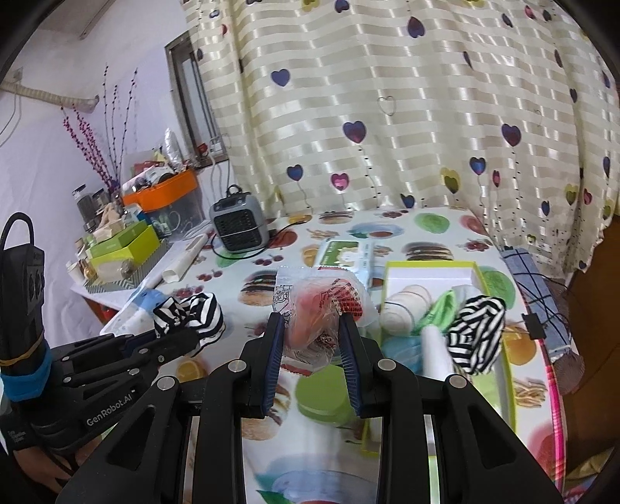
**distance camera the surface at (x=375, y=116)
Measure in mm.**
About 498 millimeters

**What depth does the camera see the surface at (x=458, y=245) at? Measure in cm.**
About 40.8 centimeters

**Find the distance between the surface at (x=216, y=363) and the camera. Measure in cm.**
About 30.0 centimeters

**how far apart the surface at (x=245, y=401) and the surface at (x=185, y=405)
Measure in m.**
About 0.021 meters

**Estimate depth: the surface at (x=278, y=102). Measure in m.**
About 0.521 meters

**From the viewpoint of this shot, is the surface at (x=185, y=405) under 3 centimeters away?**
No

